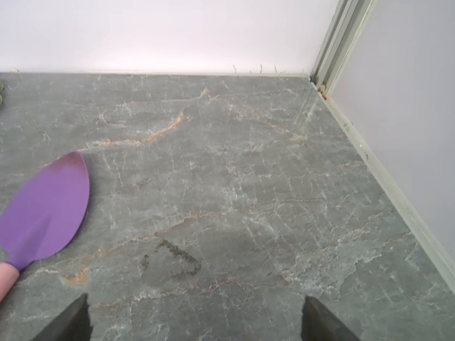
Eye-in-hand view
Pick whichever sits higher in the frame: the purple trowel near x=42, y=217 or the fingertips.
the purple trowel near x=42, y=217

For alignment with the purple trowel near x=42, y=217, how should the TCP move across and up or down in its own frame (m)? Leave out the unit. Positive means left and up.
0.134, -0.045

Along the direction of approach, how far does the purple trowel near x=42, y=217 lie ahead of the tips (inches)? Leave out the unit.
4.6

